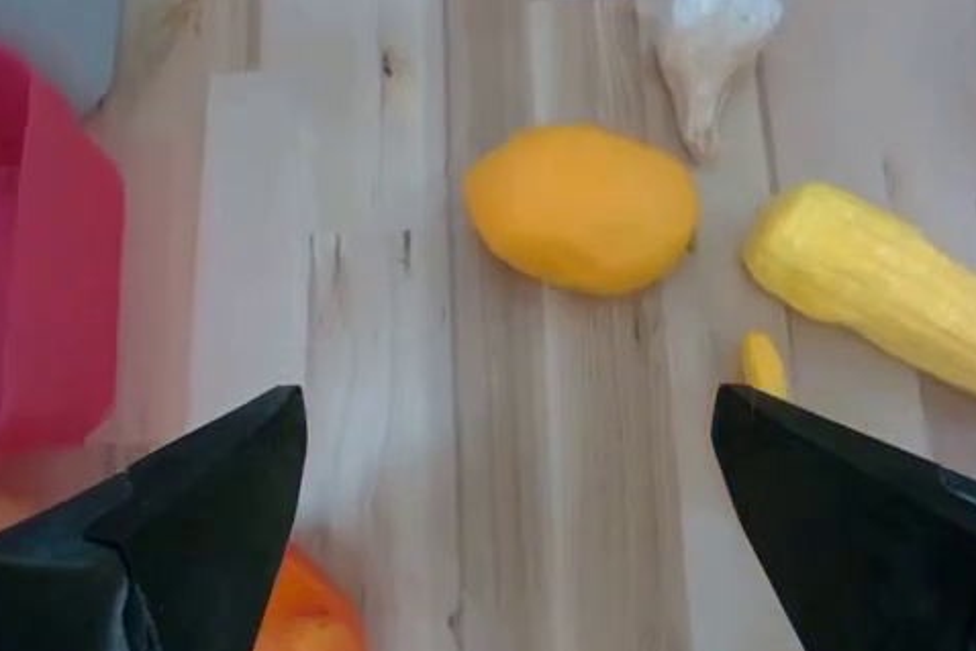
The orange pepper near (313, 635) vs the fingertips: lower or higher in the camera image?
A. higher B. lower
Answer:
B. lower
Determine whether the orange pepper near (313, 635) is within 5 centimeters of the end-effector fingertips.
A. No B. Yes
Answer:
A. No
